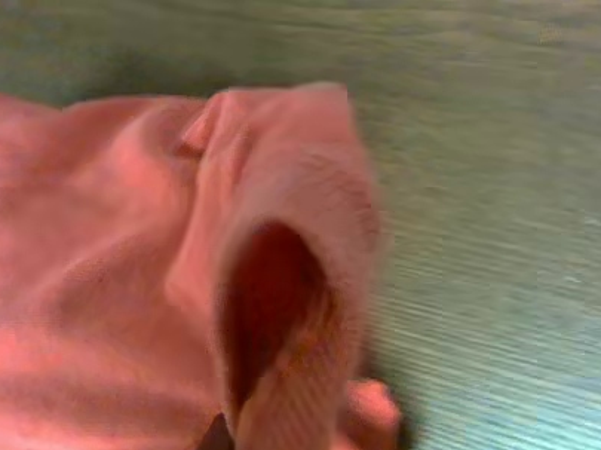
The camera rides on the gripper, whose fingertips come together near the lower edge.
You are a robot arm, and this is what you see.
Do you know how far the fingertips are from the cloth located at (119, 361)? 0.042m
